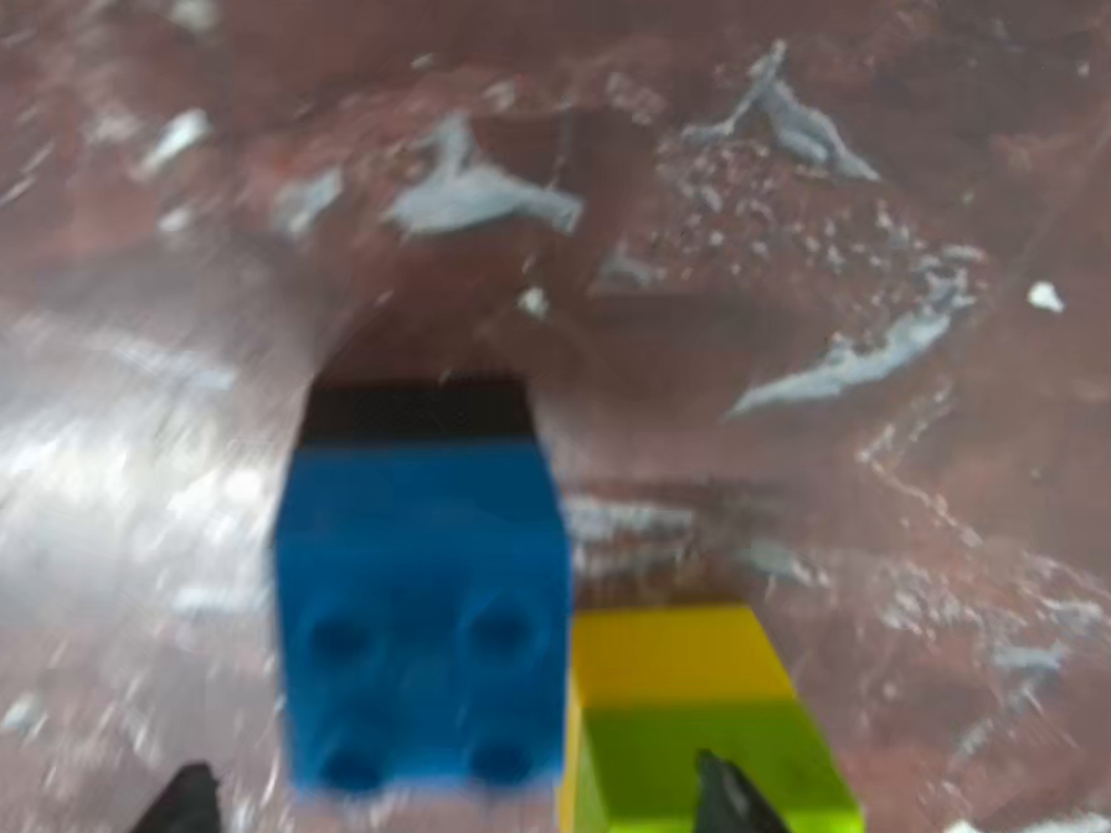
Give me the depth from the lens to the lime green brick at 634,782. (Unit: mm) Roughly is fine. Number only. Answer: 108
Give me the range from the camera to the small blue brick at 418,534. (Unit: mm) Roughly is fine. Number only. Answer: 89
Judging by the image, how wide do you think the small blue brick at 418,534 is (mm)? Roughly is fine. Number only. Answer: 31
